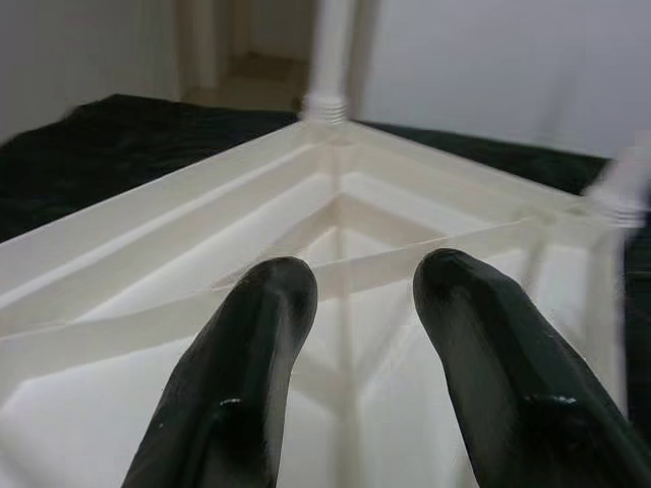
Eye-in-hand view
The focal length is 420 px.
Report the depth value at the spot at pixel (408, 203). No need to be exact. Approximately 35 centimetres.
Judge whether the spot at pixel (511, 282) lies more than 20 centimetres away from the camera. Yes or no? No.
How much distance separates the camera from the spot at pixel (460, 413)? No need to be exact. Approximately 8 centimetres.
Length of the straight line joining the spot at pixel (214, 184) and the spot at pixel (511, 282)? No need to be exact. Approximately 26 centimetres.
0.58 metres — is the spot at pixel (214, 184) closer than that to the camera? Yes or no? Yes.
